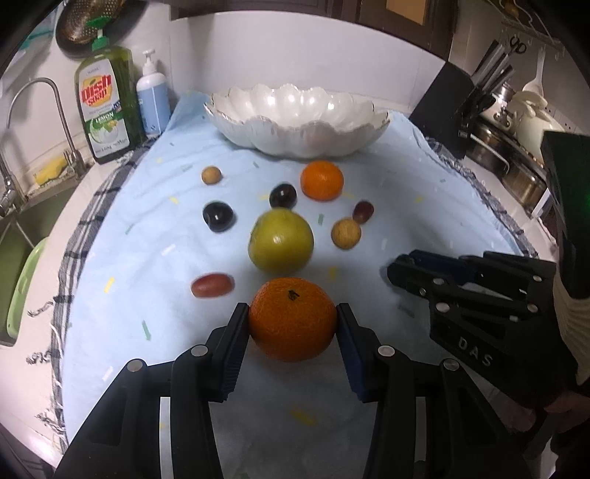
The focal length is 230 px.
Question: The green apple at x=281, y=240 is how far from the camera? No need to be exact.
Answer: 15 cm

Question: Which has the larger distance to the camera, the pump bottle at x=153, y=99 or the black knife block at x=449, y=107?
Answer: the black knife block

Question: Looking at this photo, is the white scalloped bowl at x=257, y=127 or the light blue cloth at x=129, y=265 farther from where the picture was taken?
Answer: the white scalloped bowl

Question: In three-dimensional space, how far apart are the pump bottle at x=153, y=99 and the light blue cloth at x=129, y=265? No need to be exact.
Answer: 32 cm

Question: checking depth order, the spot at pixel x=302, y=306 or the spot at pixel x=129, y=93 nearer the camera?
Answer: the spot at pixel x=302, y=306

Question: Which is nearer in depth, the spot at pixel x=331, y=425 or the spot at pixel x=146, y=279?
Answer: the spot at pixel x=331, y=425

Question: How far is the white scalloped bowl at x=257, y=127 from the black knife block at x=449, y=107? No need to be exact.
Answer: 45 cm

